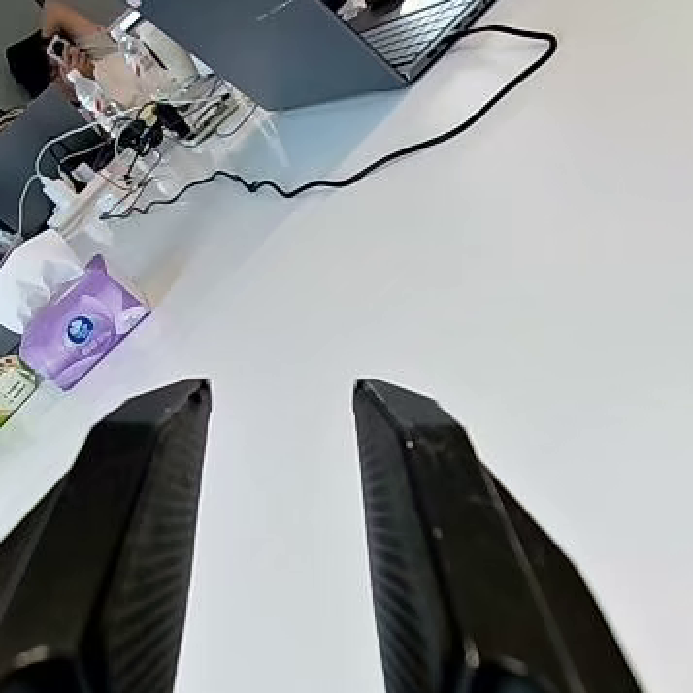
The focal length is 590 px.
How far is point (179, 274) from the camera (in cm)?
62.0
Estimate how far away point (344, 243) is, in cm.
43.0
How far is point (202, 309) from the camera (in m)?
0.518
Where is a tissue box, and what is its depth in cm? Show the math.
Pixel: (82, 327)
Edge pixels: (33, 368), (121, 286)
Size in pixels = √((121 − 33)² + (368 − 286)²) = 120 px
Actual size ≈ 11.3 cm
Distance = focal length × actual size / size in pixels = 590 × 11.3 / 120 = 55.6 cm
